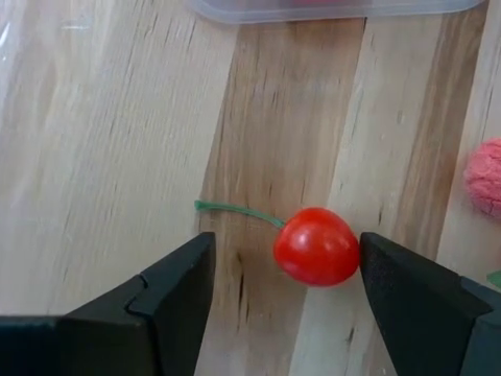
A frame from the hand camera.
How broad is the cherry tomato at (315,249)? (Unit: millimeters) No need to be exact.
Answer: 25 millimetres.
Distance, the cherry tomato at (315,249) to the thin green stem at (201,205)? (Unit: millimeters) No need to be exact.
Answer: 41 millimetres.
